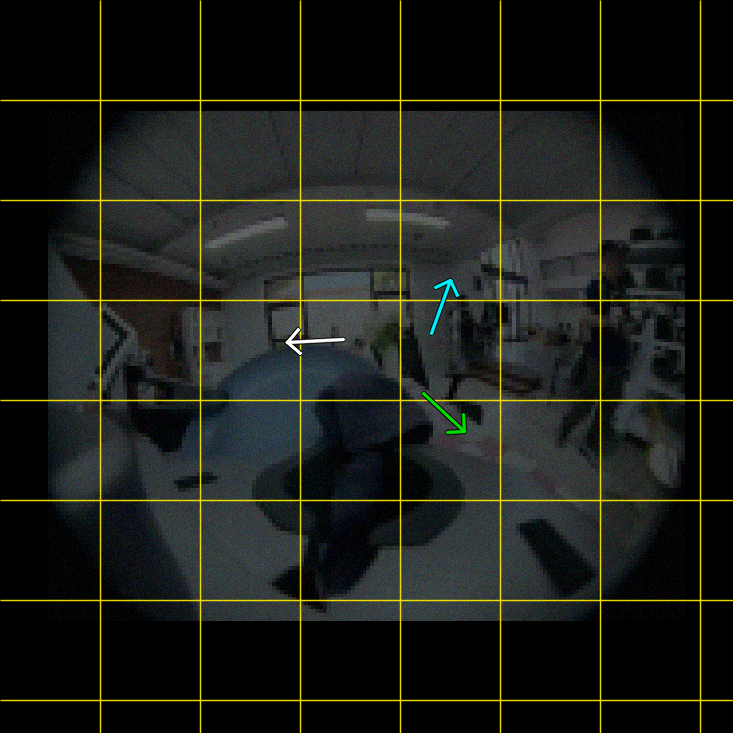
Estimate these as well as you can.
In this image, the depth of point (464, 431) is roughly 0.32 meters.
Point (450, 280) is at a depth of 3.29 meters.
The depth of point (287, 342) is 3.40 meters.
